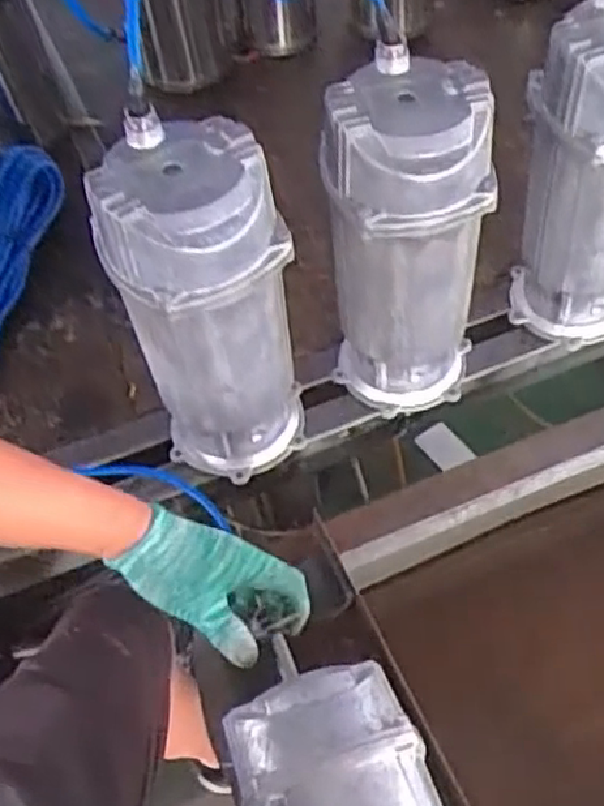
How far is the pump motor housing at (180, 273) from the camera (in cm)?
73.5
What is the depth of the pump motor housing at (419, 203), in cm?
77.4
